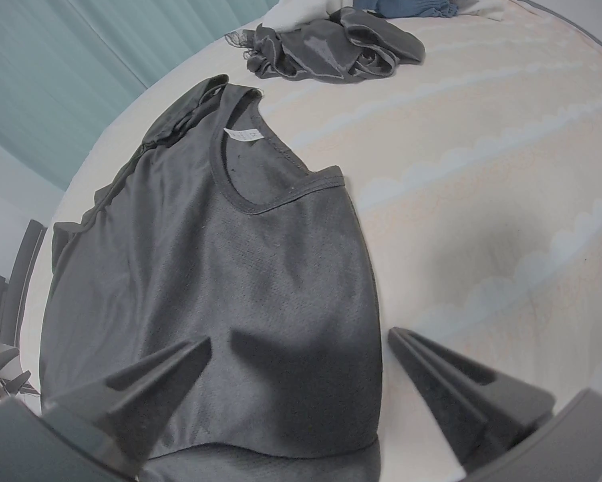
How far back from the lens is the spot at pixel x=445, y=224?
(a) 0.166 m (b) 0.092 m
b
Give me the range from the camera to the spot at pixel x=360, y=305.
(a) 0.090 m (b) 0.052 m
a
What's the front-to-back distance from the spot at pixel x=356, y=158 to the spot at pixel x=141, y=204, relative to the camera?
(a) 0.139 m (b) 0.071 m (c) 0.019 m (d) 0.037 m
b
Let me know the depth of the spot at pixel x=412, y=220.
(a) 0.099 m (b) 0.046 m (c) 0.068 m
a
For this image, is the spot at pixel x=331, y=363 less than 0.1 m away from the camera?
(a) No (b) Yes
b
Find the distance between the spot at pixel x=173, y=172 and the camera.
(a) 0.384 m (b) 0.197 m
b
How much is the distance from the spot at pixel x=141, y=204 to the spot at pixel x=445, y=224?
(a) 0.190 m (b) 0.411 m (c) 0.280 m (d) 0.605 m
c
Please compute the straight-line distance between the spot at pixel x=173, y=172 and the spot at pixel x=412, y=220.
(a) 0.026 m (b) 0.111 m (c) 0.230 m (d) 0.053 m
c
